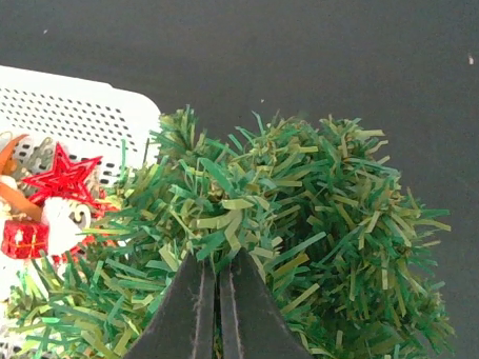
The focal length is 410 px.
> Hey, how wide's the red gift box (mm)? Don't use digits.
forty-two millimetres
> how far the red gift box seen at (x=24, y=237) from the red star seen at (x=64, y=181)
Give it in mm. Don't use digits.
seventy-two millimetres
